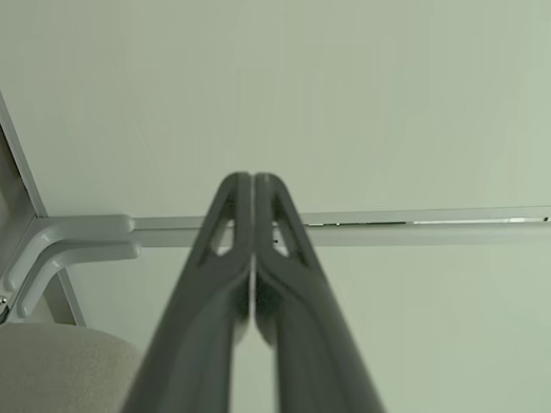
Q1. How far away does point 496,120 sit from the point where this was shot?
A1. 80.7 centimetres

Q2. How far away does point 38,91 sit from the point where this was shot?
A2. 76.5 centimetres

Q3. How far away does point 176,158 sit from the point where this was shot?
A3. 85.0 centimetres

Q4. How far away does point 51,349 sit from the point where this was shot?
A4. 66.5 centimetres

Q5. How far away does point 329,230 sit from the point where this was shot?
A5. 95.3 centimetres

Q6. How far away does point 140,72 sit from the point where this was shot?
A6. 74.7 centimetres

